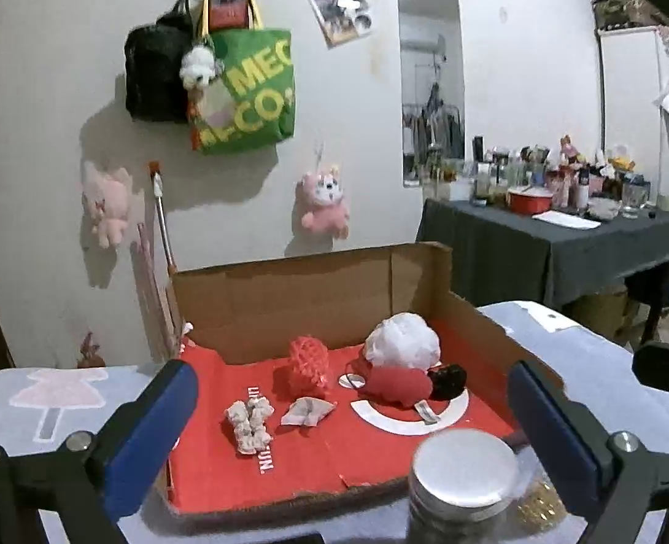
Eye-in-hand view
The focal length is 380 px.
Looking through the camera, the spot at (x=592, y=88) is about 1532 mm away.
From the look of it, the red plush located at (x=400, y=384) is 389 mm from the camera.
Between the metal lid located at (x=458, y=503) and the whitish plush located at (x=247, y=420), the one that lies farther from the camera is the whitish plush.
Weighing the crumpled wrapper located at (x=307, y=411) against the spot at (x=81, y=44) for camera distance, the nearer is the crumpled wrapper located at (x=307, y=411).
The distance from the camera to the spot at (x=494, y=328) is 394 mm.
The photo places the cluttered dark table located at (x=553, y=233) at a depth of 919 mm.
